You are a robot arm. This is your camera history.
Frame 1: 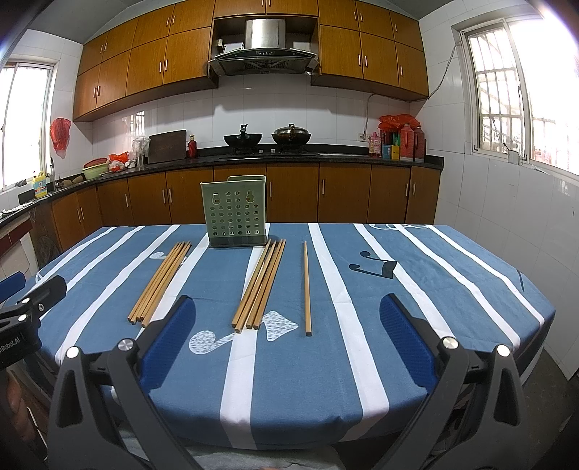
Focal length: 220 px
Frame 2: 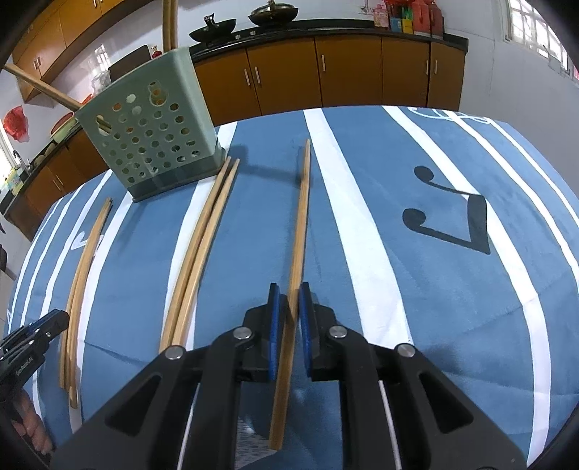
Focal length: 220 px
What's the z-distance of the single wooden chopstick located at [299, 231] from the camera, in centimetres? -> 16.0 cm
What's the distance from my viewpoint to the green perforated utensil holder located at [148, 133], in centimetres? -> 17.3 cm
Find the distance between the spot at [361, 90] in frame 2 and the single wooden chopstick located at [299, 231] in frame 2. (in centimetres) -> 142.2 cm
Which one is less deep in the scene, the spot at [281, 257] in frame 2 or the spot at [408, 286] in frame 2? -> the spot at [408, 286] in frame 2
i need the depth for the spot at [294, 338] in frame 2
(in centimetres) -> 11.5 cm
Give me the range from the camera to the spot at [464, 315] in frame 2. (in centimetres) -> 10.2 cm
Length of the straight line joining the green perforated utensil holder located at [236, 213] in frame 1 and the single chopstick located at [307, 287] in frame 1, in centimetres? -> 22.0 cm
